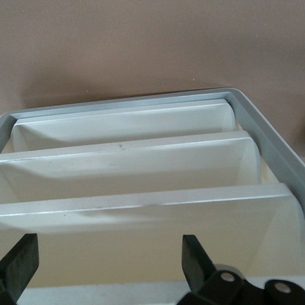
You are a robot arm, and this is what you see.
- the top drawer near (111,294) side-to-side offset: right: 0.3 centimetres
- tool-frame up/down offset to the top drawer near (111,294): down: 1.0 centimetres
